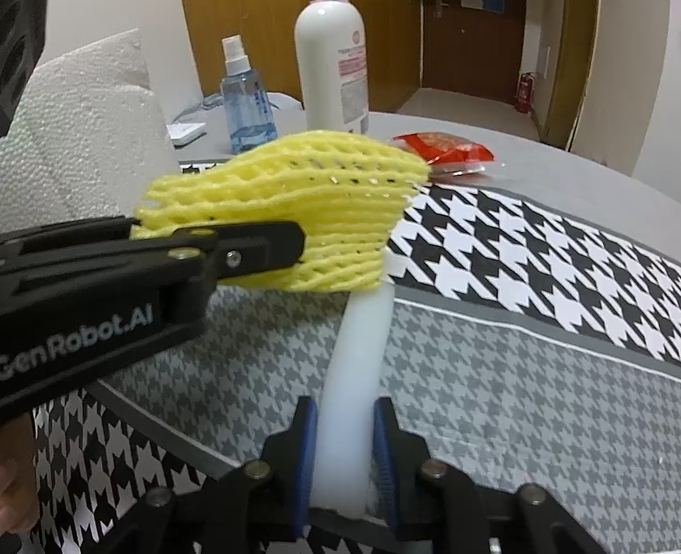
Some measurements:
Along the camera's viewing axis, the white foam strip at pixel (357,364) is 132 mm out.
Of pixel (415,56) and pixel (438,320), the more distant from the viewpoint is pixel (415,56).
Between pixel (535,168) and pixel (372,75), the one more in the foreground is pixel (535,168).
